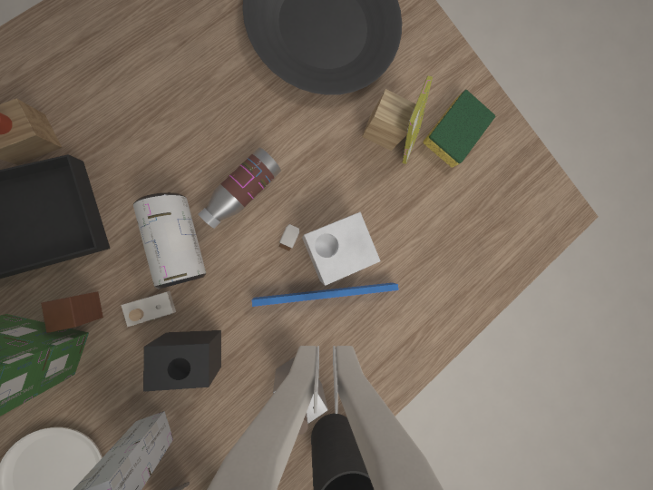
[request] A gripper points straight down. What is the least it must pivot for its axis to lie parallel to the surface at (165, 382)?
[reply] 90 degrees
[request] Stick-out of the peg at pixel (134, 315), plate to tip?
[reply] 7 millimetres
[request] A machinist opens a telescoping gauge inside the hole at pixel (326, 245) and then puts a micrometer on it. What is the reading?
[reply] 34 millimetres
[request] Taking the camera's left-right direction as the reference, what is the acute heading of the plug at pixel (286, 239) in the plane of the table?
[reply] 66 degrees
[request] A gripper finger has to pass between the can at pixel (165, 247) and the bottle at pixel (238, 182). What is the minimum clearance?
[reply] 10 millimetres
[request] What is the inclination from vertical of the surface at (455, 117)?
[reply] 90 degrees
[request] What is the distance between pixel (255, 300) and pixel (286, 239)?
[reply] 104 millimetres
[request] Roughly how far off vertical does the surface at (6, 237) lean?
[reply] 90 degrees
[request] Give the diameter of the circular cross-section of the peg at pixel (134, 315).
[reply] 17 millimetres
